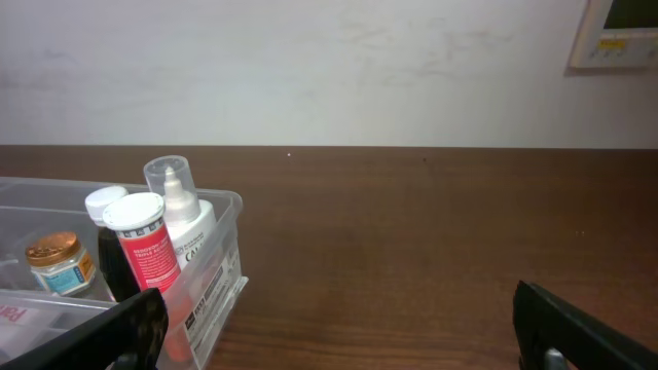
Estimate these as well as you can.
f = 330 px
How far forward of the tool tip is the container located at column 42, row 204, along the tool axis? (in millimetres)
217 mm
How far forward must the end effector still travel before its fingertips draw level with the yellow-topped jar located at column 58, row 256? (in millimetres)
173 mm
Need the left-right offset of the yellow-topped jar located at column 58, row 256 wrt the fingertips. (in millimetres)
left 245 mm
Left of the end effector or right of it, where's the container located at column 42, row 204?
left
